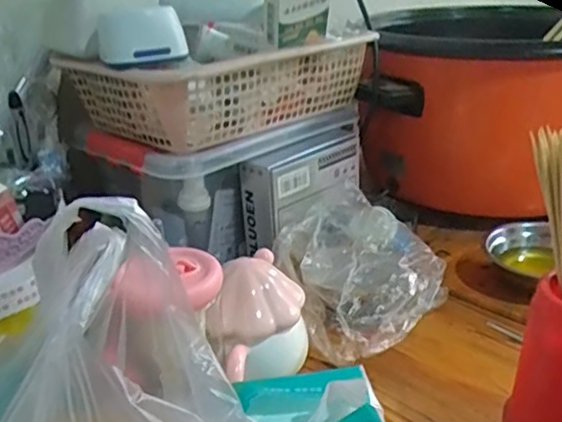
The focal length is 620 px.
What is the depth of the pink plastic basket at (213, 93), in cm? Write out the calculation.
Edges: (50, 60), (378, 36)
Actual size: about 38.0 cm
Size in pixels = sqrt((378 - 50)^2 + (60 - 36)^2) = 329 px
Depth = focal length * actual size / size in pixels = 620 * 38.0 / 329 = 71.6 cm
